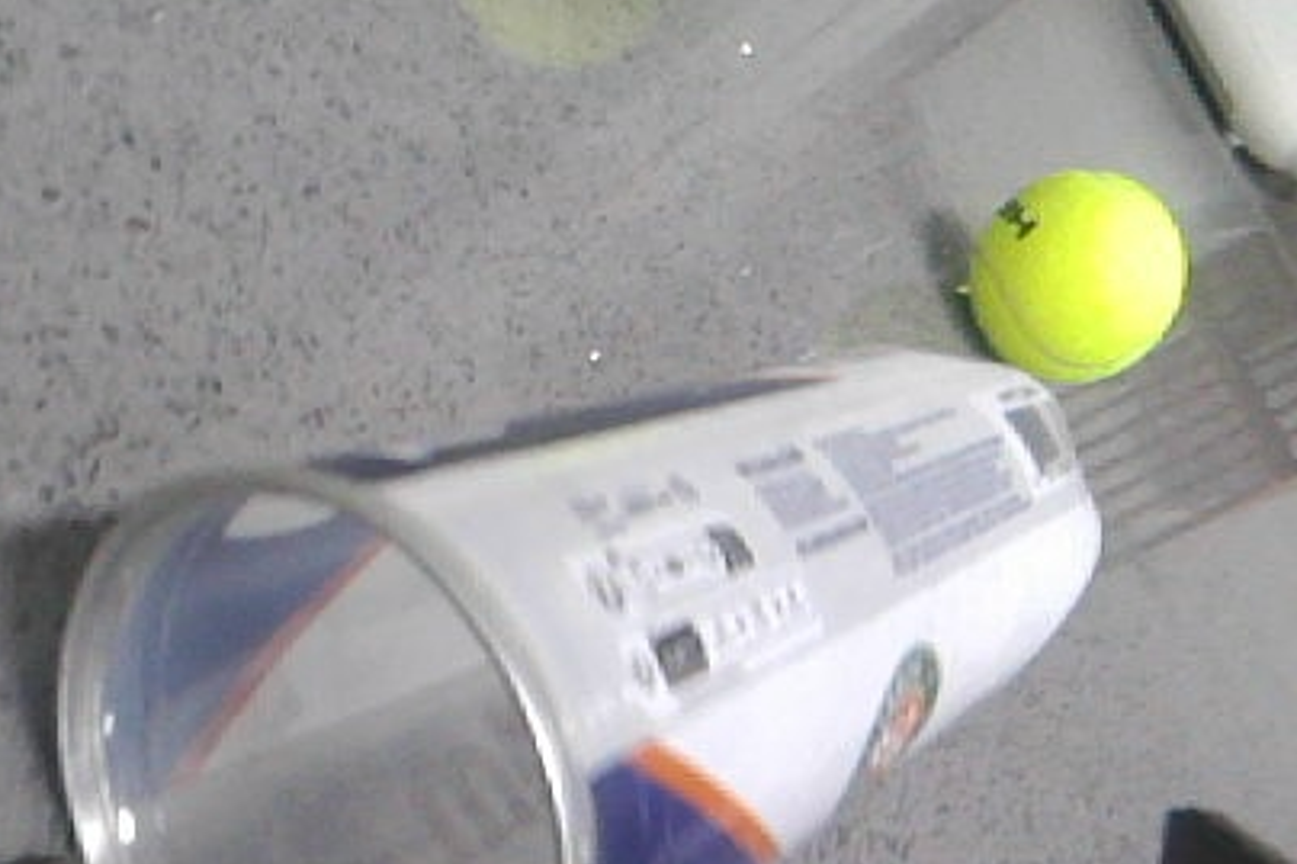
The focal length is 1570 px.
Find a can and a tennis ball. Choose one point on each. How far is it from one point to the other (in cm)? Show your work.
Can: pixel (306, 801), depth ≈ 22.1 cm
Tennis ball: pixel (1077, 271), depth ≈ 47.5 cm
Offset across the image ≈ 21.9 cm
Depth offset = 47.5 − 22.1 = 25.4 cm
Straight-line distance = √(offset across the image² + depth offset²) = √(21.9² + 25.4²) = 33.5 cm
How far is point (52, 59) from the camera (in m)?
0.25
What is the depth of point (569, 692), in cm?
16.0
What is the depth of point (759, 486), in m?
0.21
